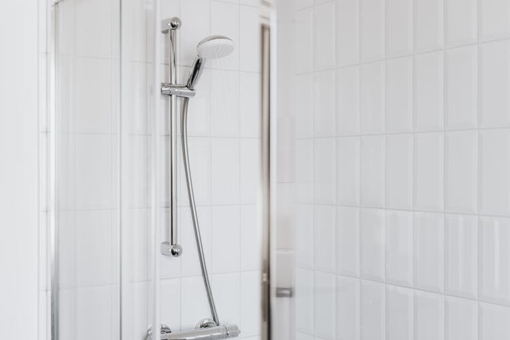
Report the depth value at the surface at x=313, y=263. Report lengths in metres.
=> About 2.17m
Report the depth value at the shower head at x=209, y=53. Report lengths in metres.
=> About 2.05m
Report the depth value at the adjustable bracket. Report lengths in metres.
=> About 2.03m
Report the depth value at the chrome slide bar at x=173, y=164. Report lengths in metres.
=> About 2.02m
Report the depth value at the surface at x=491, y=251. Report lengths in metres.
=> About 1.86m
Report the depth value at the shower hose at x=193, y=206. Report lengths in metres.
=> About 2.06m
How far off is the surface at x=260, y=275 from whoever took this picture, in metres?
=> About 2.12m
